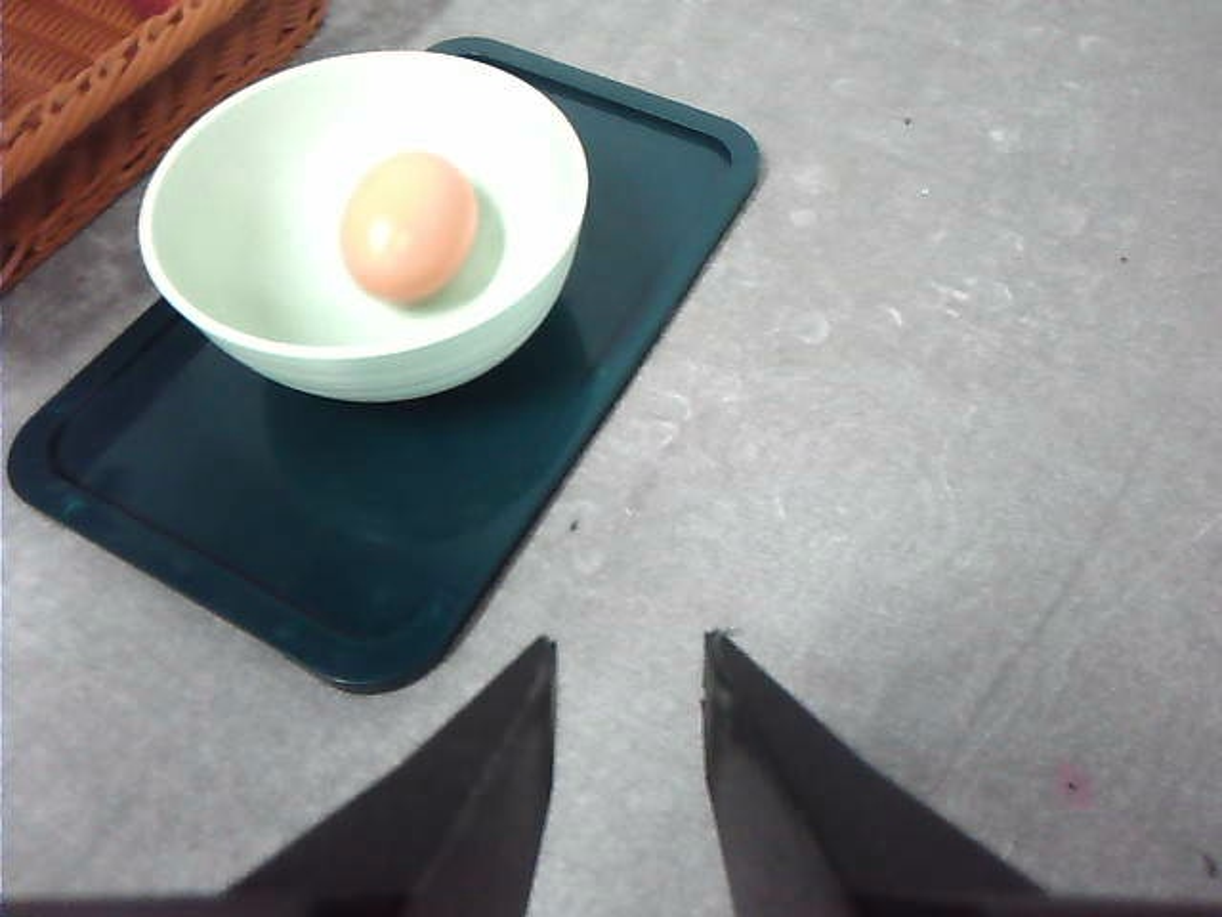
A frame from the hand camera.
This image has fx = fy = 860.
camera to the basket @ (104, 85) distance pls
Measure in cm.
roughly 28.6 centimetres
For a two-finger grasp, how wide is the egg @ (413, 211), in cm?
roughly 4.2 centimetres
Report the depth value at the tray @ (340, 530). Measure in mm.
roughly 270 millimetres
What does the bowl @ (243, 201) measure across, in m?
roughly 0.124 metres
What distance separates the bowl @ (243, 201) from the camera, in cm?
roughly 28.5 centimetres
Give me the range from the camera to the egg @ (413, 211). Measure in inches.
roughly 11.1 inches
